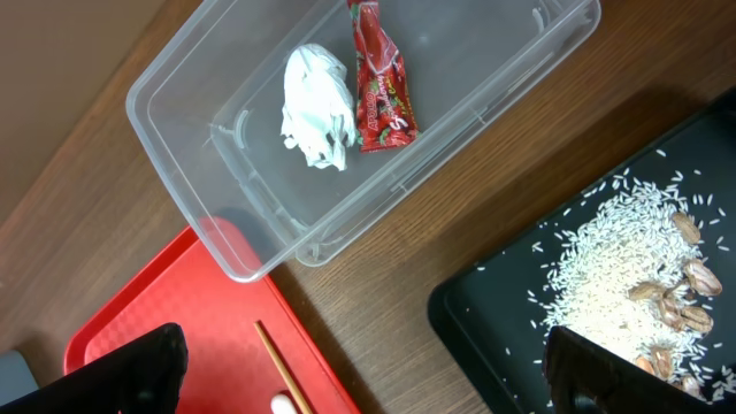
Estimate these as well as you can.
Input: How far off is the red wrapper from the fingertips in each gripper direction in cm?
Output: 1.7 to the right, 0.3 up, 23.9 forward
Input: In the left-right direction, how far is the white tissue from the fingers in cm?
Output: 4.2 to the left
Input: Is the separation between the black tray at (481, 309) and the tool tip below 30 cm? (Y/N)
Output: Y
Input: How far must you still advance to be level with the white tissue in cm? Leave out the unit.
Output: 25.4
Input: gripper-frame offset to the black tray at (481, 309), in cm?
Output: 9.5 to the right, 13.3 down, 17.1 forward
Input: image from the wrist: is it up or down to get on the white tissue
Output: up
